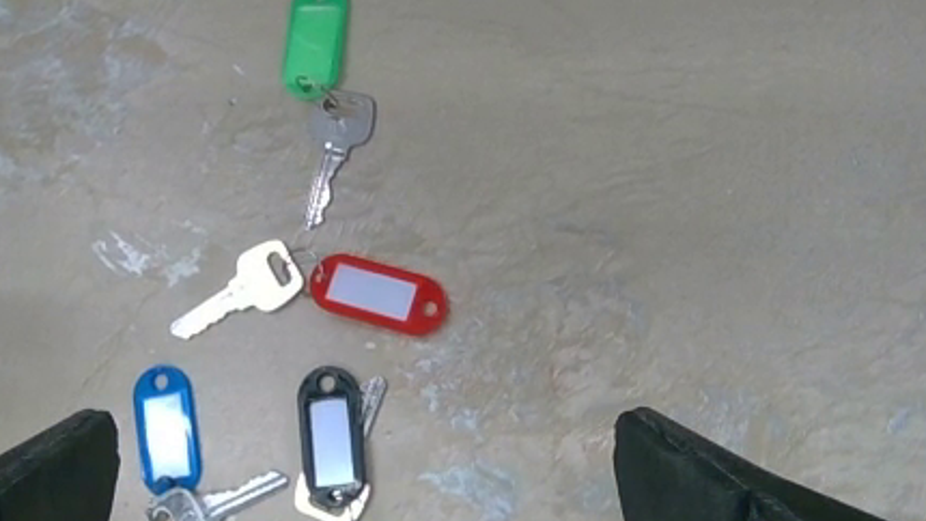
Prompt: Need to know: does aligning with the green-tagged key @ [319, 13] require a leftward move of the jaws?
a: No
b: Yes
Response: b: Yes

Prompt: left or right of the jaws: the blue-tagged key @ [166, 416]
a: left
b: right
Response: a: left

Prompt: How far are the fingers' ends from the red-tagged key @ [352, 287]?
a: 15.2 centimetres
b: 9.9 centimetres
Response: a: 15.2 centimetres

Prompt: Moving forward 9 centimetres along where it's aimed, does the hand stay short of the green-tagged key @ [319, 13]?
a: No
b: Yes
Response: b: Yes

